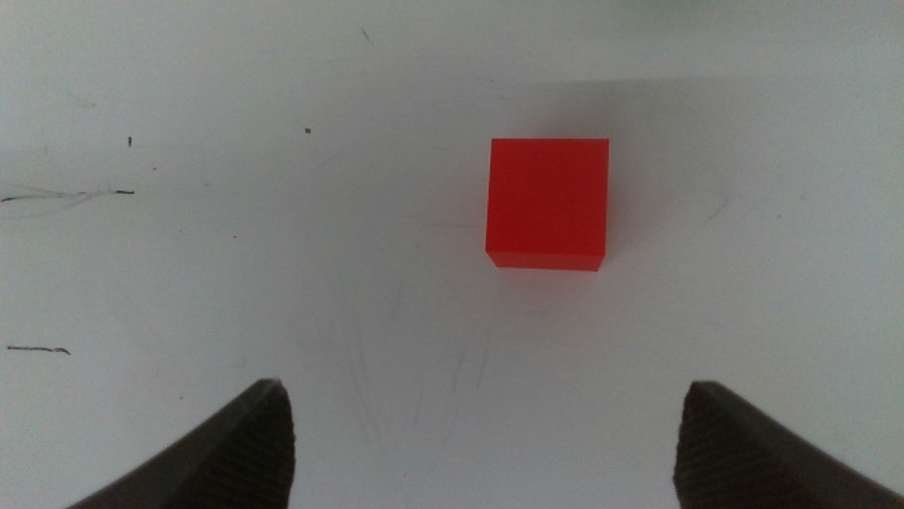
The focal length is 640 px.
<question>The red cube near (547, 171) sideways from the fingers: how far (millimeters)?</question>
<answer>Best guess: 33 mm right.</answer>
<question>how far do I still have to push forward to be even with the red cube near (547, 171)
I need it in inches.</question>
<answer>6.2 in in the pointing direction.</answer>
